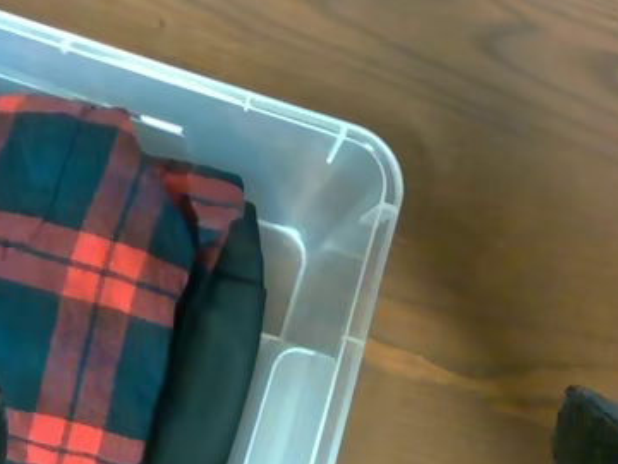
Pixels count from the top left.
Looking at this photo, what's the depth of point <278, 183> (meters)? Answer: 0.292 m
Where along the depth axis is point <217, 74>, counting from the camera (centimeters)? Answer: 38.3 cm
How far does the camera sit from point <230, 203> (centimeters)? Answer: 27.3 cm
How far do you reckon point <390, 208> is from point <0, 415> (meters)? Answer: 0.168 m
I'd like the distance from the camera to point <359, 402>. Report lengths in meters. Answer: 0.346 m
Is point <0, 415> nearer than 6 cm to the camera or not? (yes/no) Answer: no
